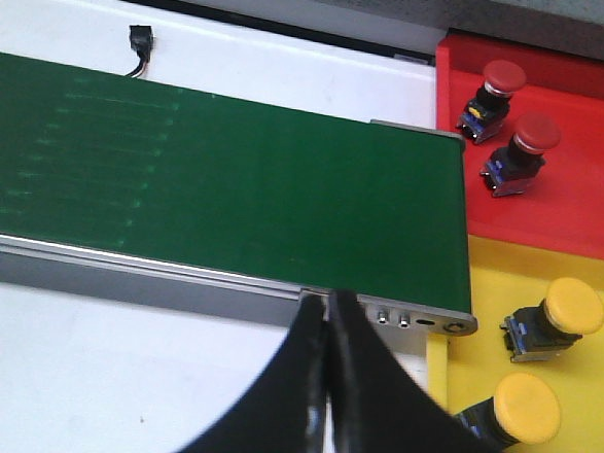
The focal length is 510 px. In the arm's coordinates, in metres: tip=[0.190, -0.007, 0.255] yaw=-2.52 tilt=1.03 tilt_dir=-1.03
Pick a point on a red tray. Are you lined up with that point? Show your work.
Red tray: pixel (597, 196)
Going straight down, the gripper lands: below the image
Error right in the image: about 0.280 m
Error up in the image: about 0.243 m
Image right, in the arm's axes = (cos(yaw), sin(yaw)) = (cos(-2.52), sin(-2.52)) = (-0.813, -0.582)
Image up, in the arm's axes = (-sin(yaw), cos(yaw)) = (0.582, -0.813)
Move = error right * image right + error up * image up = 0.280 * (-0.813, -0.582) + 0.243 * (0.582, -0.813) = (-0.086, -0.361) m
Target = tip + move = (0.190, -0.007) + (-0.086, -0.361) = (0.104, -0.368) m
Length of the move = sqrt((-0.086)^2 + (-0.361)^2) = 0.371 m
Lined up (within 0.02 m)? 0.371 >= 0.02, so no
